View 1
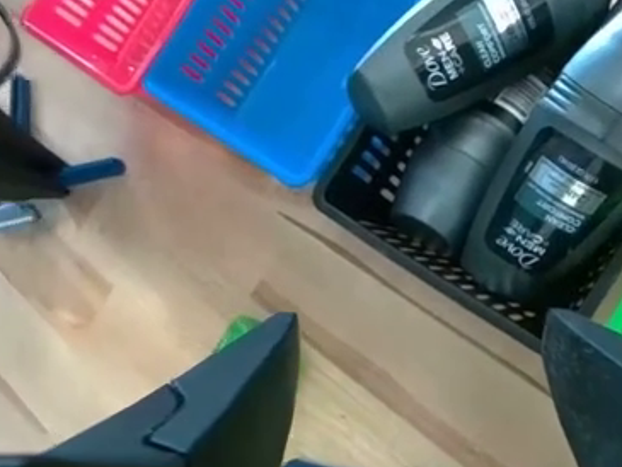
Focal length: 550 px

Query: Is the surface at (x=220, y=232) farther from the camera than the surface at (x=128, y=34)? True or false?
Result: false
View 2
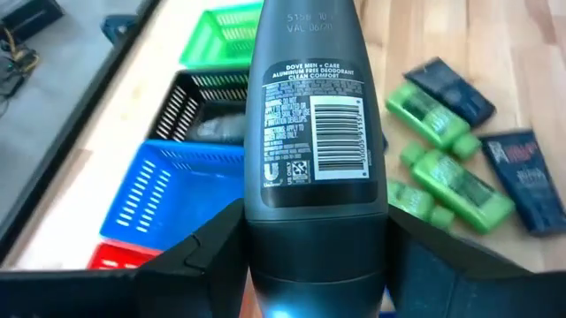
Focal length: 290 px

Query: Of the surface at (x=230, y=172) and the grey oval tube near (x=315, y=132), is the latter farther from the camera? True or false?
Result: false
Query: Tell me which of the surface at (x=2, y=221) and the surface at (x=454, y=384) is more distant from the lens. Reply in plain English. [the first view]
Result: In terms of distance to the camera, between the surface at (x=2, y=221) and the surface at (x=454, y=384) the larger belongs to the surface at (x=2, y=221).
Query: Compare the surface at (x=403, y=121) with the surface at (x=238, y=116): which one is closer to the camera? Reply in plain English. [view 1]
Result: Of the surface at (x=403, y=121) and the surface at (x=238, y=116), the one in front from the camera's view is the surface at (x=403, y=121).
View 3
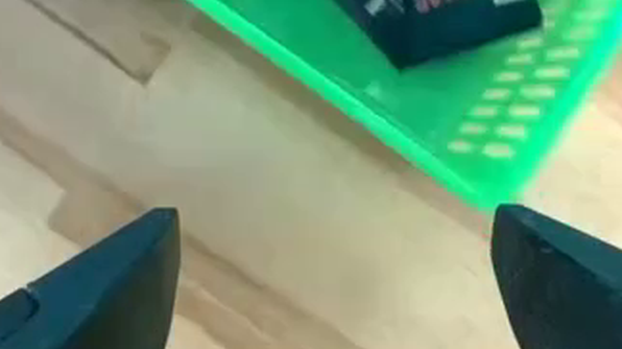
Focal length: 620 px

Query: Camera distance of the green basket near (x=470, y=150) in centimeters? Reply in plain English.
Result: The green basket near (x=470, y=150) lies at roughly 19.4 centimeters from the camera.
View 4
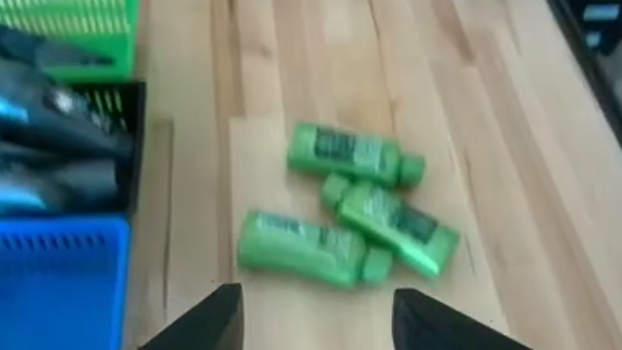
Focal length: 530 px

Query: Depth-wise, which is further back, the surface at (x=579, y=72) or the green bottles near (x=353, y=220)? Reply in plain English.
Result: Comparing how far the surface at (x=579, y=72) and the green bottles near (x=353, y=220) are from the camera, the farther is the surface at (x=579, y=72).
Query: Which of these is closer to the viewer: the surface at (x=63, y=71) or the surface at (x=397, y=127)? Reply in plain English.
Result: Out of the surface at (x=63, y=71) and the surface at (x=397, y=127), closest to the camera is the surface at (x=63, y=71).
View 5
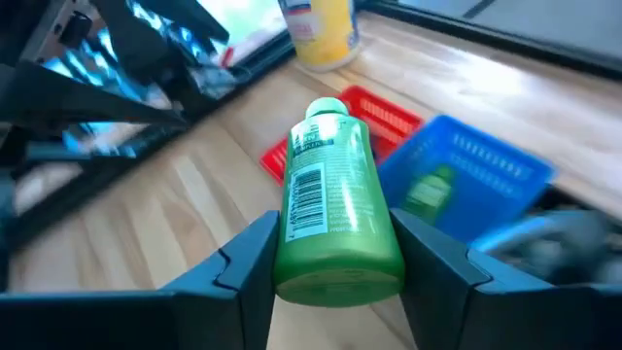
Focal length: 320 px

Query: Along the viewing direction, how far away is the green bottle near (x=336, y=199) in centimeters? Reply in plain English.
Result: The green bottle near (x=336, y=199) sits 9.2 centimeters from the camera.
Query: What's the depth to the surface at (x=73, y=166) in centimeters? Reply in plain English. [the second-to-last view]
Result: The camera sees the surface at (x=73, y=166) at a depth of 33.7 centimeters.
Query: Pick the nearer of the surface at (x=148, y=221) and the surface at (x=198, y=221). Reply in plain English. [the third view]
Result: Weighing the surface at (x=148, y=221) against the surface at (x=198, y=221) for camera distance, the nearer is the surface at (x=148, y=221).
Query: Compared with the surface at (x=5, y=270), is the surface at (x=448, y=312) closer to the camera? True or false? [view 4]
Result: true
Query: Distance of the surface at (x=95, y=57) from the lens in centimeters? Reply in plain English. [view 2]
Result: The surface at (x=95, y=57) lies at roughly 221.9 centimeters from the camera.
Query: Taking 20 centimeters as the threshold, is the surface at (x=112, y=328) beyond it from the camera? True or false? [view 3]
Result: false
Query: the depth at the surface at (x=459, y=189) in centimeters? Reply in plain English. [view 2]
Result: The surface at (x=459, y=189) appears at a camera distance of 24.8 centimeters.
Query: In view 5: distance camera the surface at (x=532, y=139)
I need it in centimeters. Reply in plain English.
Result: The surface at (x=532, y=139) has a depth from the camera of 33.5 centimeters.
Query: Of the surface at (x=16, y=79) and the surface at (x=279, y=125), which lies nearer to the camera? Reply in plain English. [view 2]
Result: Between the surface at (x=16, y=79) and the surface at (x=279, y=125), the one more in the foreground is the surface at (x=279, y=125).
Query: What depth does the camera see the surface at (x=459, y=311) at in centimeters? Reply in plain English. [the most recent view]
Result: The distance between the lens and the surface at (x=459, y=311) is 6.4 centimeters.
